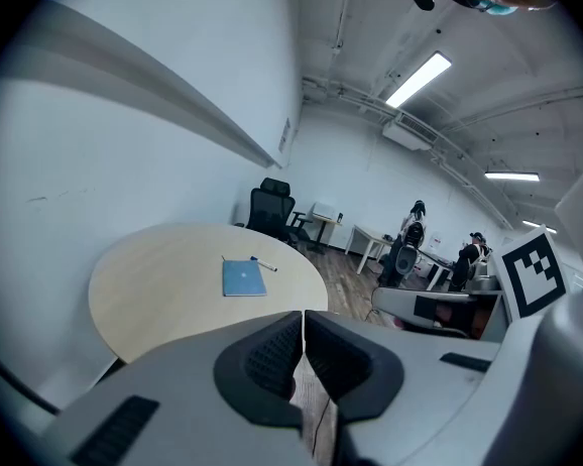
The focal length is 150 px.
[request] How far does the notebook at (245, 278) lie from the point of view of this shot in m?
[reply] ~0.6 meters.
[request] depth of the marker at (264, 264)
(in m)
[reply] ~0.7 meters.
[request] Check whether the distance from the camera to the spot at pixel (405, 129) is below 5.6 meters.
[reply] Yep.
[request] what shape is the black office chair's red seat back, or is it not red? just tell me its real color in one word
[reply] black
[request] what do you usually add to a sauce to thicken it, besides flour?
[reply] a cornstarch slurry
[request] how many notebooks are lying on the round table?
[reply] there's one notebook on the round table.
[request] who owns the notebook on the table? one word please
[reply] unknown
